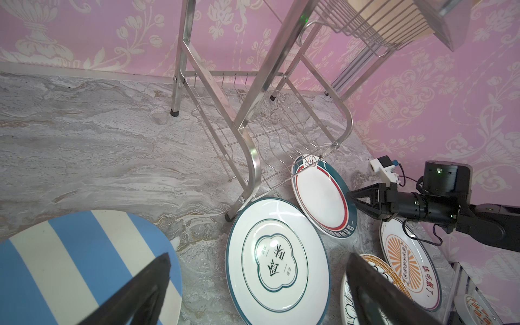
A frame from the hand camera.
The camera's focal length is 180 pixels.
[request] Please say distance from gripper finger tip until the cloud-outline plate near (277, 259). Use a full sentence.
[reply] The separation between the fingertips and the cloud-outline plate near (277, 259) measures 25.9 cm.
[request] Fingertips to the striped plate near (70, 267): how far? Use a full sentence.
[reply] The striped plate near (70, 267) sits 24.6 cm from the gripper's fingertips.
